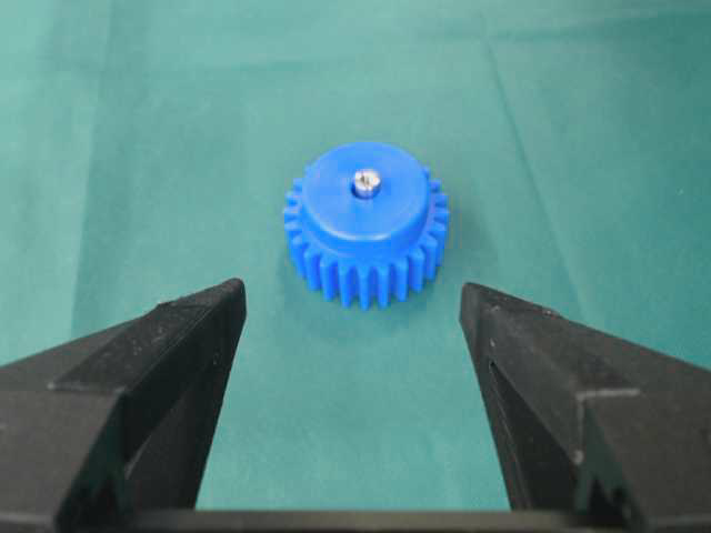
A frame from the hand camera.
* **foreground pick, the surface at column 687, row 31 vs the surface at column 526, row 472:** surface at column 526, row 472
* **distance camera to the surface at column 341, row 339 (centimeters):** 34
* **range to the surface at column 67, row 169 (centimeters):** 40
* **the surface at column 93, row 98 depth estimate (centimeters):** 43
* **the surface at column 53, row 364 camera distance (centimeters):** 10
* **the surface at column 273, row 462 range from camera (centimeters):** 31
